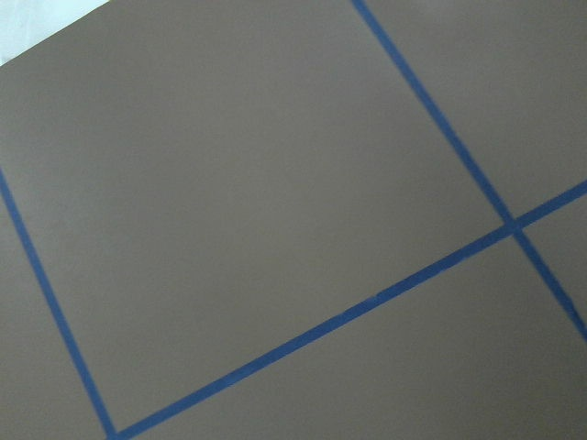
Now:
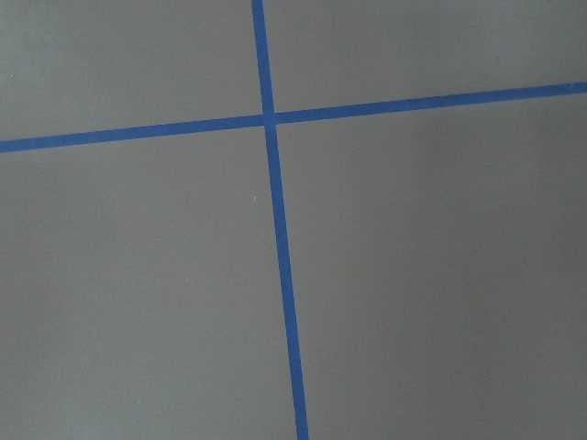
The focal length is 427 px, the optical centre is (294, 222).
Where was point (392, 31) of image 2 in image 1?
[189, 317]
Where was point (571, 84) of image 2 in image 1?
[372, 299]
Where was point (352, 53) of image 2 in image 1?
[162, 352]
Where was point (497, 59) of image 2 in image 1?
[293, 304]
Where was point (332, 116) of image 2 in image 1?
[164, 420]
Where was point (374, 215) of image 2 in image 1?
out of view
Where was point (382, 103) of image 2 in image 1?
[204, 389]
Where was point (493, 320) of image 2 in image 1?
out of view
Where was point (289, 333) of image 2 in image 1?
out of view
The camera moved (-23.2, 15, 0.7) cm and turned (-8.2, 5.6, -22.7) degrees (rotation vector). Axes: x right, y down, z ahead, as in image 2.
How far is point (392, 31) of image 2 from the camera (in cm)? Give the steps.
In image 1: (189, 317)
Lens distortion: small
Corrected for the turn = (189, 317) rotated by (8.2, -5.6, 22.7) degrees = (129, 201)
Disparity in x = 129 - 392 = -263 px
Pixels from centre = 129 - 294 = -165 px
Depth = (focal length * move right - pixels from centre * move ahead) / disparity = (427 * (-23.2) - (-165) * 0.7) / (-263) = (-9906.4 - (-115.5)) / (-263) = -9790.9 / (-263) = 37.2 cm
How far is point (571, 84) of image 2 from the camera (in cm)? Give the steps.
In image 1: (372, 299)
Lens distortion: small
Corrected for the turn = (372, 299) rotated by (8.2, -5.6, 22.7) degrees = (307, 253)
Disparity in x = 307 - 571 = -264 px
Pixels from centre = 307 - 294 = 13 px
Depth = (focal length * move right - pixels from centre * move ahead) / disparity = (427 * (-23.2) - 13 * 0.7) / (-264) = (-9906.4 - 9.1) / (-264) = -9915.5 / (-264) = 37.6 cm
